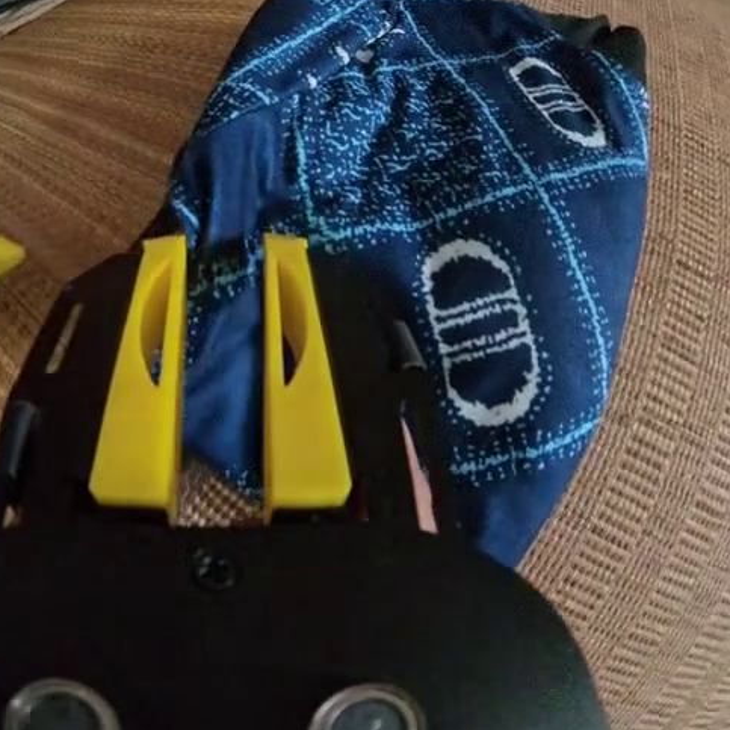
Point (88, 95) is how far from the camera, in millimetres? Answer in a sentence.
Relative to the camera, point (88, 95) sits at a depth of 369 millimetres.

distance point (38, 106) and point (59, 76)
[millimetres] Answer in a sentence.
distance from point (38, 106) to point (59, 76) is roughly 59 millimetres

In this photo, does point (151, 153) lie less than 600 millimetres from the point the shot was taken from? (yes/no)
Yes

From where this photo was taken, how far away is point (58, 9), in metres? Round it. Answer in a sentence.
Point (58, 9) is at a depth of 0.43 metres.

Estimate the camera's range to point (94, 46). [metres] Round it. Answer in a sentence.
In camera coordinates, point (94, 46) has a depth of 0.39 metres.

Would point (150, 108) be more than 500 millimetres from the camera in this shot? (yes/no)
No

